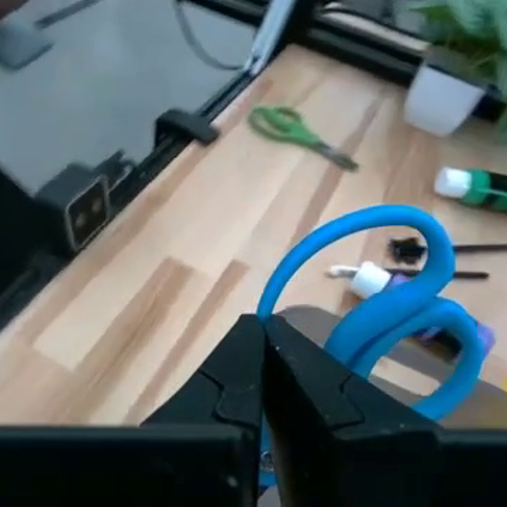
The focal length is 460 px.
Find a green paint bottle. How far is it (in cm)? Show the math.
Position in the image: (492, 190)
Opposite edges: (488, 209), (496, 173)
Span in the image = √((496 − 488)² + (209 − 173)²) = 37 px
Real span ≈ 3.4 cm
Distance = focal length × real span ÷ span in the image = 460 × 3.4 ÷ 37 = 42.3 cm
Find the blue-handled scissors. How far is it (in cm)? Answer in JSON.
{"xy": [404, 310], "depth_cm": 11.9}
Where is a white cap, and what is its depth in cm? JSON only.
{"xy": [454, 178], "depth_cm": 42.7}
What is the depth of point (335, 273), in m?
0.364
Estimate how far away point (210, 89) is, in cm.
51.8
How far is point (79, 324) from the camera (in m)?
0.302
